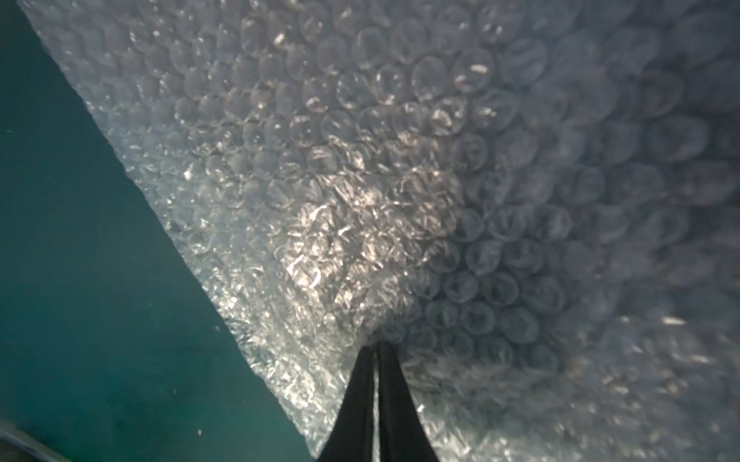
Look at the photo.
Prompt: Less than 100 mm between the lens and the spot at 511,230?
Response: Yes

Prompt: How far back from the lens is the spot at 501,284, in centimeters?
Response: 8.3 cm

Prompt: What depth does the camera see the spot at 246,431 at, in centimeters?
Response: 12.7 cm

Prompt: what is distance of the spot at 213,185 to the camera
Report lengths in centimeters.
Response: 9.7 cm

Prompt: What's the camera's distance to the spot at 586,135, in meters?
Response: 0.064 m

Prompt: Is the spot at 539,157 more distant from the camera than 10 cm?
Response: No

